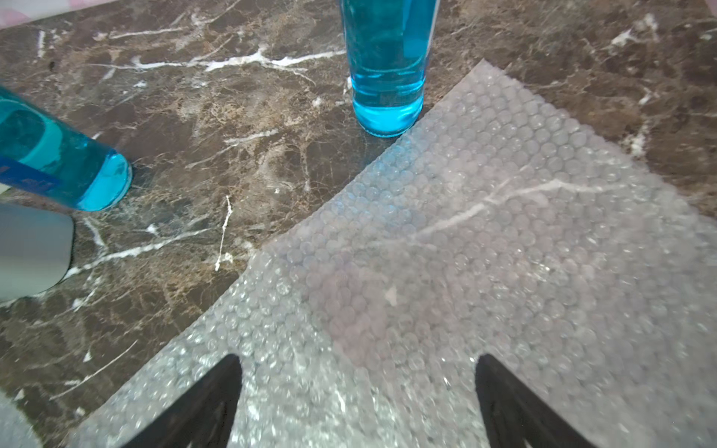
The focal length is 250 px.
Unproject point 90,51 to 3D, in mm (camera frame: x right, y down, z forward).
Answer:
(-278, -169, 262)

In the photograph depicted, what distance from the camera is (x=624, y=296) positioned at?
0.155m

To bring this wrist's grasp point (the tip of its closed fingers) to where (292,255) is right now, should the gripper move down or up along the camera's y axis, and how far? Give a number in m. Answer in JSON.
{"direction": "up", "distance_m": 0.030}

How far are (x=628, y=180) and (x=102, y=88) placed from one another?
1.494 ft

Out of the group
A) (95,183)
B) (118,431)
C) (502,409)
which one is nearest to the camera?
(502,409)

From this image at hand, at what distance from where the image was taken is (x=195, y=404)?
0.070 metres

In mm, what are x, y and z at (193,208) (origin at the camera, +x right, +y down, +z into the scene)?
(-130, -12, 201)

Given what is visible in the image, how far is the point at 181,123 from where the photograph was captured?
0.225 metres

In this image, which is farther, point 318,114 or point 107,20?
point 107,20

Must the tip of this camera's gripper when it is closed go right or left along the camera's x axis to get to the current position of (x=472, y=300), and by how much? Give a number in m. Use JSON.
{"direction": "right", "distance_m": 0.076}

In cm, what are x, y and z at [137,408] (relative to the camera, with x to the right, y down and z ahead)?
(-14.5, 11.4, 16.6)

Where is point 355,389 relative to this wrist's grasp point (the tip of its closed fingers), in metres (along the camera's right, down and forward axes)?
(-0.001, 0.046, 0.062)

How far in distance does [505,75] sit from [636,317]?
181mm

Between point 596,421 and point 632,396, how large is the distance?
0.025m

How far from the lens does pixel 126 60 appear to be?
0.253 meters

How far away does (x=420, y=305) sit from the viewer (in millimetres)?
166

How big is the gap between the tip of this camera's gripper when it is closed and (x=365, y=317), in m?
0.073

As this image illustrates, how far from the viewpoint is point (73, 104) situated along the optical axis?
24.5 centimetres

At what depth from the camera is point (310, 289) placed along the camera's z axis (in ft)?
0.580

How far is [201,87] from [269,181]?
0.394 feet

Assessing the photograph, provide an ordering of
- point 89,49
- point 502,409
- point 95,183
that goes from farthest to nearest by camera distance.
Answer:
point 89,49, point 95,183, point 502,409

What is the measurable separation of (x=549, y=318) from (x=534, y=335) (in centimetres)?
1.4

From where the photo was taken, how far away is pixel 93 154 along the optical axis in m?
0.192

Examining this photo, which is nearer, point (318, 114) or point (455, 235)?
point (455, 235)

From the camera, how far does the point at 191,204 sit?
20.2 cm

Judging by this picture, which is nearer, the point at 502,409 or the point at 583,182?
the point at 502,409

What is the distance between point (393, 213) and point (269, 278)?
100 mm
